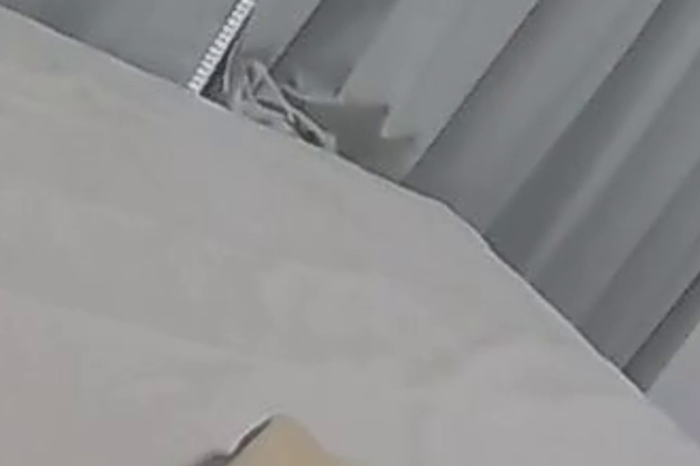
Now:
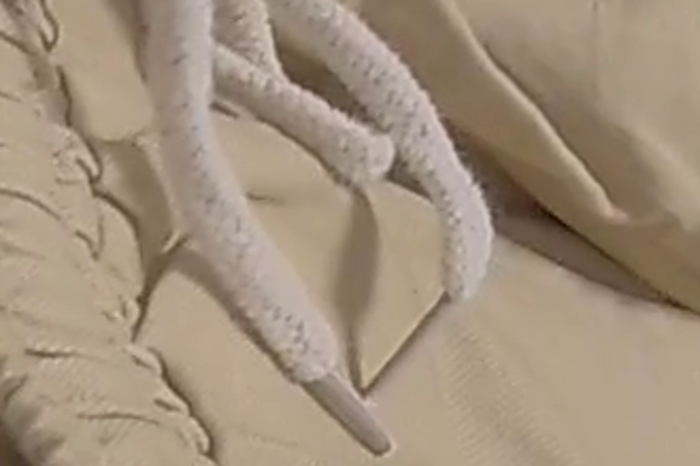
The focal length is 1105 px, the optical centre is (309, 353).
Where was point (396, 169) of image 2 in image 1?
out of view
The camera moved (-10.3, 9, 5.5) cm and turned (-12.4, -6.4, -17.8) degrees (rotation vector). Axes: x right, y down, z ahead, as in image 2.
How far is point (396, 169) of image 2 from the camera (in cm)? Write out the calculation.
Same point in image 1: out of view, so can't triangulate
Depth by eye ≈ 15.6 cm
